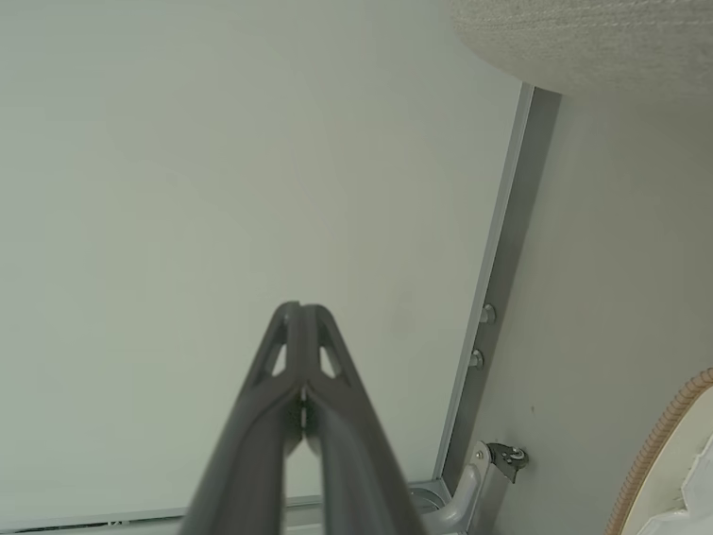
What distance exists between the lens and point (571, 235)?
29.95 inches

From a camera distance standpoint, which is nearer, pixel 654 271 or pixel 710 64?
pixel 710 64

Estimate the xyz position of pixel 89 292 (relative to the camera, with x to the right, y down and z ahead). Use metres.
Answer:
(-0.417, 0.036, 0.674)

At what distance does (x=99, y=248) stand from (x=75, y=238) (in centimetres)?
3.6

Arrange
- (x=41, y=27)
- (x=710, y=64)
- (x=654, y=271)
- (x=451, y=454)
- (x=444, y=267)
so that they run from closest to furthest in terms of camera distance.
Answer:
(x=710, y=64) < (x=41, y=27) < (x=654, y=271) < (x=444, y=267) < (x=451, y=454)

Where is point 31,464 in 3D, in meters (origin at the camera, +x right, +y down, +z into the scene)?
(-0.632, 0.382, 0.786)

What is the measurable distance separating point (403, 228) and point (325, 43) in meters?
0.291

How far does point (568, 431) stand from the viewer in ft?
2.496

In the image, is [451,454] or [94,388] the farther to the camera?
[451,454]

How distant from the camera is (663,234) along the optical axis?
0.605 meters

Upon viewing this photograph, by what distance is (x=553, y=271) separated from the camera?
2.619 ft

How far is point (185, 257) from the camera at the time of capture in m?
0.695

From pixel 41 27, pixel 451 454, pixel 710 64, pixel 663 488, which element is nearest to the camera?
pixel 710 64

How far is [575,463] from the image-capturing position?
2.440 feet

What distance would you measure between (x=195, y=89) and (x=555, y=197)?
0.570 m

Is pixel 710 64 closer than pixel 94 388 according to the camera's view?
Yes

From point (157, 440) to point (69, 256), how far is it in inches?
15.73

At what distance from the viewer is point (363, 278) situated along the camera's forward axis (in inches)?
31.21

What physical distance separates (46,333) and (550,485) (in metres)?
0.883

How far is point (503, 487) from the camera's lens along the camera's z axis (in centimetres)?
93.5

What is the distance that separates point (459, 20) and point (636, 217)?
411 mm

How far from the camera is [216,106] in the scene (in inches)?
24.53

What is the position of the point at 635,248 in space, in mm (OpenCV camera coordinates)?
(355, -23, 646)
